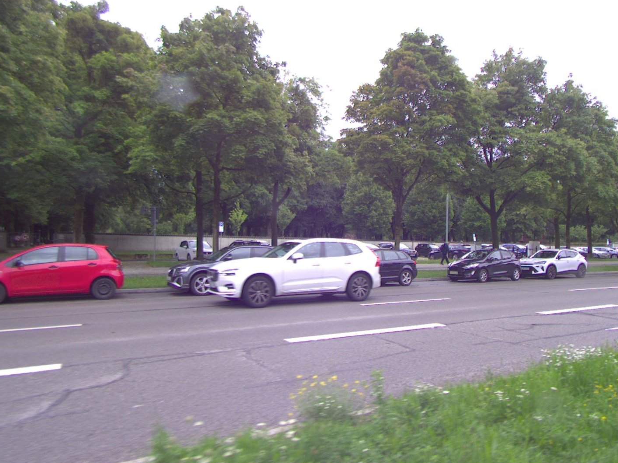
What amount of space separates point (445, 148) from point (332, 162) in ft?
20.4

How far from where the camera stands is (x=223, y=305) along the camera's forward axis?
10089 millimetres

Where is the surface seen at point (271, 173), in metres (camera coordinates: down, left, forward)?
(-2.07, 1.38, 15.99)

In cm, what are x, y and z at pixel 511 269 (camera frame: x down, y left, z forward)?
(170, -958, 1985)

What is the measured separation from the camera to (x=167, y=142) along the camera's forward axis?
14.5 meters

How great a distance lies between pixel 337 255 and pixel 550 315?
5.15 metres

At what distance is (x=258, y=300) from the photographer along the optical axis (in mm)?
10851

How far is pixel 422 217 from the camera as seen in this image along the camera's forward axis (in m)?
60.5

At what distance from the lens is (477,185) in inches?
896

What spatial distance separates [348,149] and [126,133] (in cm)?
1197

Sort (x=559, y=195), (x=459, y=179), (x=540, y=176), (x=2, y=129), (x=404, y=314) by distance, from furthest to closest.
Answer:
1. (x=559, y=195)
2. (x=459, y=179)
3. (x=540, y=176)
4. (x=2, y=129)
5. (x=404, y=314)

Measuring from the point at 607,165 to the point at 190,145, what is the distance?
25.2 metres

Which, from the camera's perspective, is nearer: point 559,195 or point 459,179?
point 459,179

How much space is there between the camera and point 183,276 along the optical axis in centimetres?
1282

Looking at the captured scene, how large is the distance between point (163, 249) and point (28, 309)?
2814cm

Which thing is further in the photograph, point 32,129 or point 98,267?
point 32,129

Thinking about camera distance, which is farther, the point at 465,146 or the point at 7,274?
the point at 465,146

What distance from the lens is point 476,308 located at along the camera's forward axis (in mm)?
9417

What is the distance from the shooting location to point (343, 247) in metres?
11.7

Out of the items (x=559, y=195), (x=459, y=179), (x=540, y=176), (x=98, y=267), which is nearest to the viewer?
(x=98, y=267)

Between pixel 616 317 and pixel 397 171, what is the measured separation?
11.9m

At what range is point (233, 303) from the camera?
10.3m

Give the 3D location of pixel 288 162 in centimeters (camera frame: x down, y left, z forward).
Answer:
(-236, 74, 1533)
